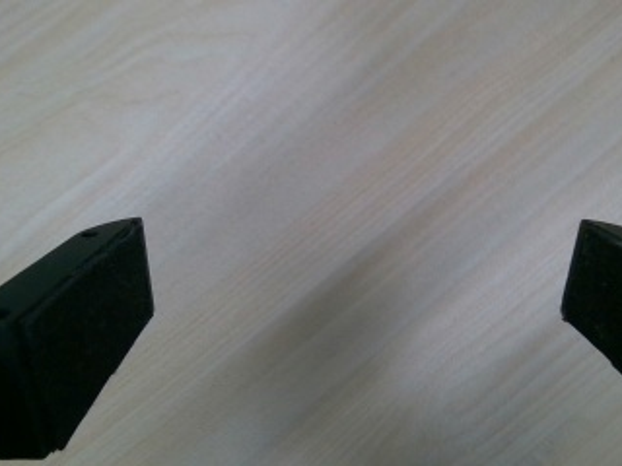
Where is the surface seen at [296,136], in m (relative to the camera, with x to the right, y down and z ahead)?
(-0.006, -0.038, 0.167)

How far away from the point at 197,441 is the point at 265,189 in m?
0.10

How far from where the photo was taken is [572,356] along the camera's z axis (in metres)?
0.15

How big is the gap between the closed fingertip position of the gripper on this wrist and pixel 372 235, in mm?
51

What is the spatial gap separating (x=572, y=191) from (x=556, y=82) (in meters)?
0.04

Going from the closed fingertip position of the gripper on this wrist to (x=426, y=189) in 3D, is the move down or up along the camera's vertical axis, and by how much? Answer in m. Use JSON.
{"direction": "up", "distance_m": 0.019}

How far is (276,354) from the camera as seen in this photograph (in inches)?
6.20

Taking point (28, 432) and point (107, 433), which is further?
point (107, 433)

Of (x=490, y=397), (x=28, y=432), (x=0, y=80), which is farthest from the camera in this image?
(x=0, y=80)

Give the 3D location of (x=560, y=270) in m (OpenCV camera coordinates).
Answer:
(0.096, 0.015, 0.158)

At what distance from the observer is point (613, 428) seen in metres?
0.15

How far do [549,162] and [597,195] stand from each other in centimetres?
2.3

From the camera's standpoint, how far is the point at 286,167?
16.5 cm

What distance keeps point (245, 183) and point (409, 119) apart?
2.73 inches

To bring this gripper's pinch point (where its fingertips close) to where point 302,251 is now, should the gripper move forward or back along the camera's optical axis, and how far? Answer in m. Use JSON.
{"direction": "forward", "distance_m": 0.050}

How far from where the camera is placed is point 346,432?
0.503 ft

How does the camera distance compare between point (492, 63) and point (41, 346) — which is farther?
point (492, 63)

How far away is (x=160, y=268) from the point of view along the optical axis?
0.534 feet

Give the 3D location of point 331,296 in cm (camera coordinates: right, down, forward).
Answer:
(0.8, 2.4, 15.9)

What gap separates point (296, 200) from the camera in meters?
0.16

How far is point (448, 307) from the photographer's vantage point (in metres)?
0.16

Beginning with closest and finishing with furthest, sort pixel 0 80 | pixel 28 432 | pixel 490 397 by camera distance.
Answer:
pixel 28 432 → pixel 490 397 → pixel 0 80

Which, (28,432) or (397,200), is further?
(397,200)

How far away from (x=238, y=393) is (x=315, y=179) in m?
0.09

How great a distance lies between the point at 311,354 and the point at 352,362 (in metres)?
0.01

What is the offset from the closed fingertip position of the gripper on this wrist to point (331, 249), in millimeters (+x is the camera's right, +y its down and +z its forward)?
(-7, 4, 50)

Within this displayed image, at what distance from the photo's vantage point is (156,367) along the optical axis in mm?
158
